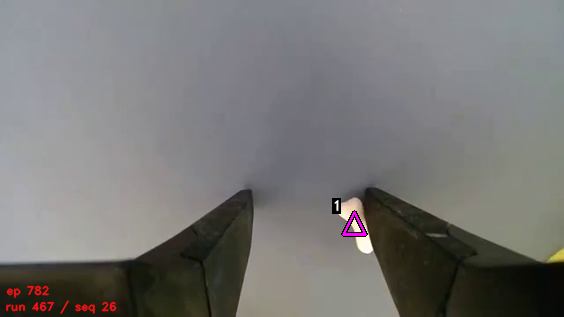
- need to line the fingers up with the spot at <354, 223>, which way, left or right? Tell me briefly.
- Easy: right.
